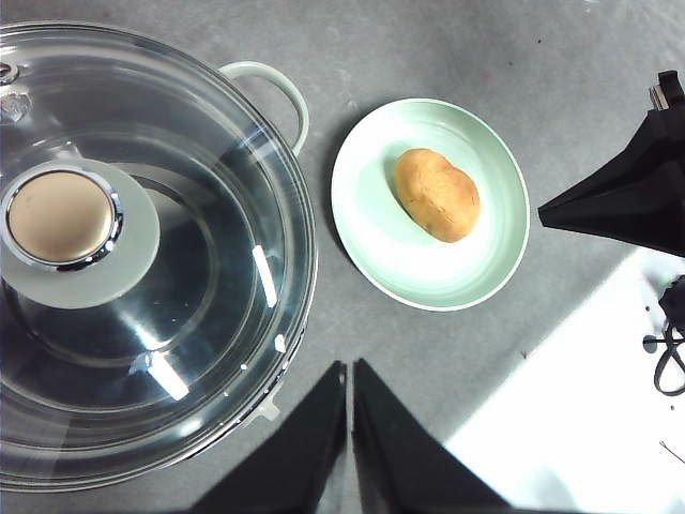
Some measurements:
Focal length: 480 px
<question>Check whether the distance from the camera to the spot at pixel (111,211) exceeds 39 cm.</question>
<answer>No</answer>
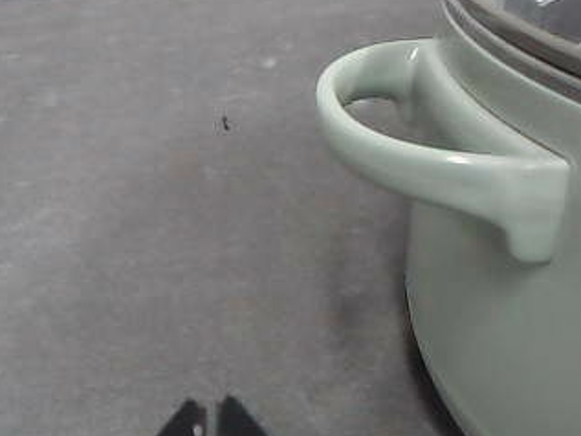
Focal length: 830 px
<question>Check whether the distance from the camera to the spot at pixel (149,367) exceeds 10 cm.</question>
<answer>Yes</answer>
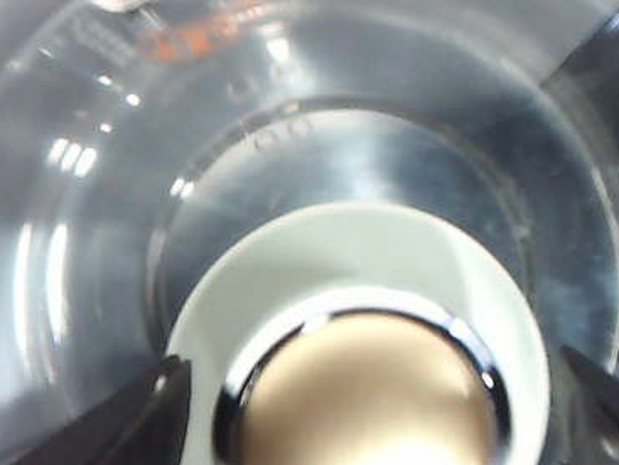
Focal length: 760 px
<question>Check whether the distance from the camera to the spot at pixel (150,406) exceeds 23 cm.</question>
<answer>No</answer>
